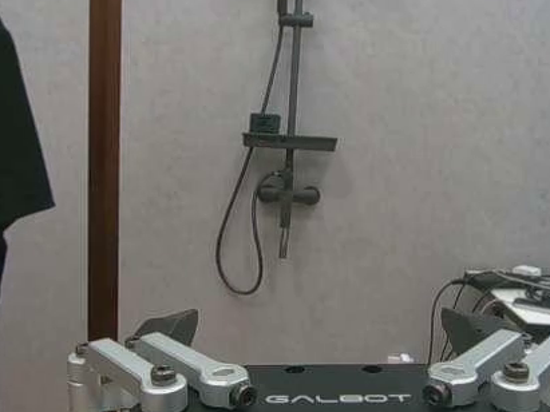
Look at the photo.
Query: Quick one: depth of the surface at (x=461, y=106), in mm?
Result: ~1617 millimetres
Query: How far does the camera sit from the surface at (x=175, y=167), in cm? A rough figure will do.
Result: ~171 centimetres
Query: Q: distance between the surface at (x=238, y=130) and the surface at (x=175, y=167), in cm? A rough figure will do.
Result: ~24 centimetres
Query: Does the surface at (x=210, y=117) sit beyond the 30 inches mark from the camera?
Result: yes
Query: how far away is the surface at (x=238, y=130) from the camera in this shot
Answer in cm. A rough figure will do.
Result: ~168 centimetres
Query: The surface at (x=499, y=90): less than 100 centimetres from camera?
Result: no
